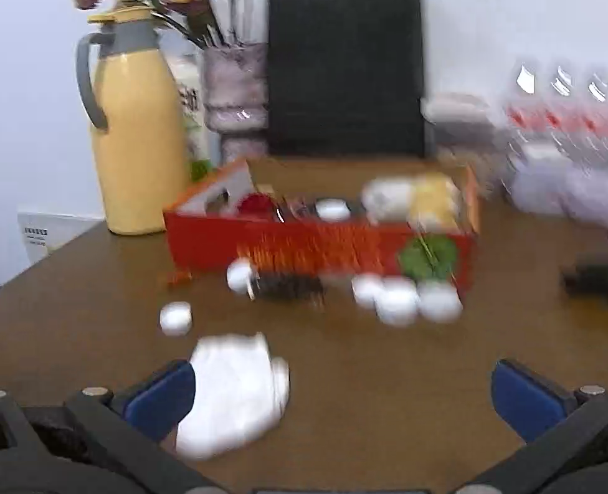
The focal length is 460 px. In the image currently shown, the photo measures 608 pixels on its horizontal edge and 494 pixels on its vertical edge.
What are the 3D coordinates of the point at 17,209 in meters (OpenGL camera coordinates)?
(-0.910, 0.118, -1.267)

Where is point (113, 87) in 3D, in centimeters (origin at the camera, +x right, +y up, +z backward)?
(-24.9, 20.3, -53.9)

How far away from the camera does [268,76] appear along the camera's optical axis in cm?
71.1

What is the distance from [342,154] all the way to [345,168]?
0.293 feet

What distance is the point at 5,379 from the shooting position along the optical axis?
35.1 cm

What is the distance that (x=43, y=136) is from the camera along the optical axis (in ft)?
3.603

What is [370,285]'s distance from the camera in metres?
0.436

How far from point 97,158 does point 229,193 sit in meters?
0.194

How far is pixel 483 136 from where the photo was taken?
2.008ft

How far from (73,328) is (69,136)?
2.703 ft

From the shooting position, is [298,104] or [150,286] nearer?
[150,286]

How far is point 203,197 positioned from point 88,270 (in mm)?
173

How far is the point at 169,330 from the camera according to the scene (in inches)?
16.13

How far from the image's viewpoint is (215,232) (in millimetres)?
476

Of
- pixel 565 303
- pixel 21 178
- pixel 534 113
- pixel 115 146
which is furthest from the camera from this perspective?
pixel 21 178

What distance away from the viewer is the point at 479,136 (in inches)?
24.07

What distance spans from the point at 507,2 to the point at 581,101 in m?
0.197

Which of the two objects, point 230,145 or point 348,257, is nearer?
point 348,257

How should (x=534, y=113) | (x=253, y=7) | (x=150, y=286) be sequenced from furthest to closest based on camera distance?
(x=253, y=7) > (x=534, y=113) > (x=150, y=286)

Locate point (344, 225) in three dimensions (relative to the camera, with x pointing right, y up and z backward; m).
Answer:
(0.037, 0.020, -0.427)

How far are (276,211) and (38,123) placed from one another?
885 mm

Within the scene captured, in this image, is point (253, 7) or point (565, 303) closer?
point (565, 303)

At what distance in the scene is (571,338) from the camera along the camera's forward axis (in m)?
0.346
